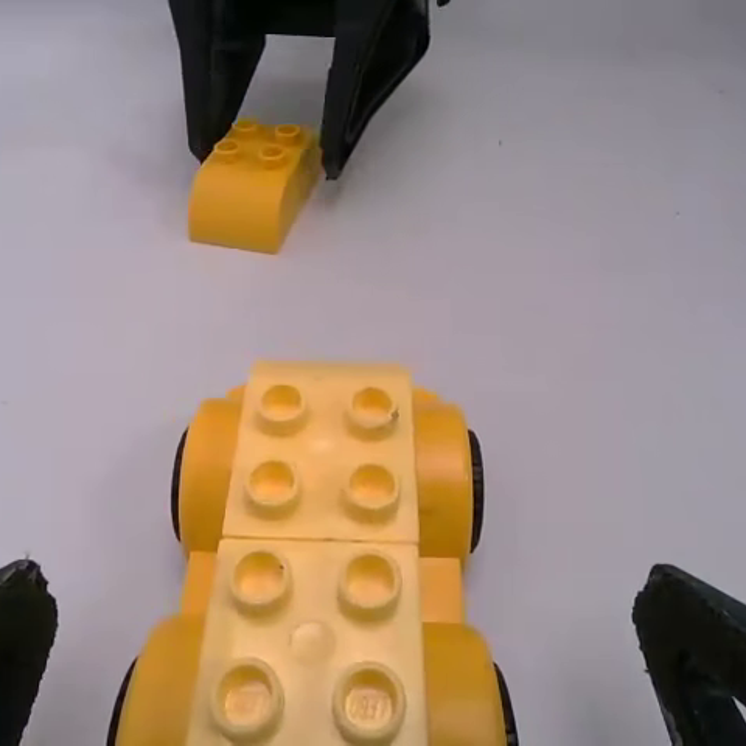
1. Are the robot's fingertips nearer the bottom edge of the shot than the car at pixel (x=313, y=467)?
yes
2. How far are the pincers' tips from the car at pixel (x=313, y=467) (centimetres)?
2.2cm
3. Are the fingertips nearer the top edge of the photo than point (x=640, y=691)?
yes
